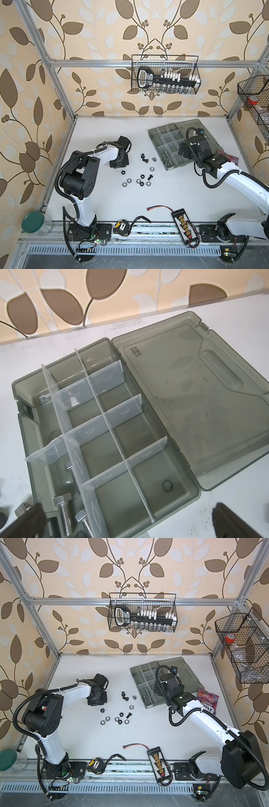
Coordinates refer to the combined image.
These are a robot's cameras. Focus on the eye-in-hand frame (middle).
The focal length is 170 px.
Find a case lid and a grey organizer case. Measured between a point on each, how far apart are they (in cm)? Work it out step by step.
Case lid: pixel (208, 400), depth ~ 30.1 cm
Grey organizer case: pixel (24, 426), depth ~ 27.5 cm
Difference across the image ~ 31.4 cm
Depth difference = 30.1 - 27.5 = 2.6 cm
Straight-line distance = sqrt(difference across the image**2 + depth difference**2) = sqrt(31.4**2 + 2.6**2) = 31.5 cm
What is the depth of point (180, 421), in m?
0.292
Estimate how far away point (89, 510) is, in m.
0.205
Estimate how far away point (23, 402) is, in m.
0.303
